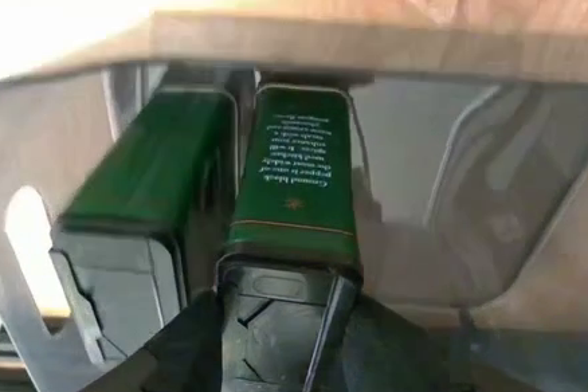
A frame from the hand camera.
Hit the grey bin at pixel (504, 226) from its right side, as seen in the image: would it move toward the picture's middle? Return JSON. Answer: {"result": "yes"}
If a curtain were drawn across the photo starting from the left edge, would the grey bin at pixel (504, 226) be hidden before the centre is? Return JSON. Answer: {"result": "no"}
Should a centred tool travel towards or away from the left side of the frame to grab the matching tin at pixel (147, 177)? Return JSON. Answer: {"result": "towards"}
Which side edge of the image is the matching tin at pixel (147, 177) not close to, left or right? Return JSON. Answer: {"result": "right"}
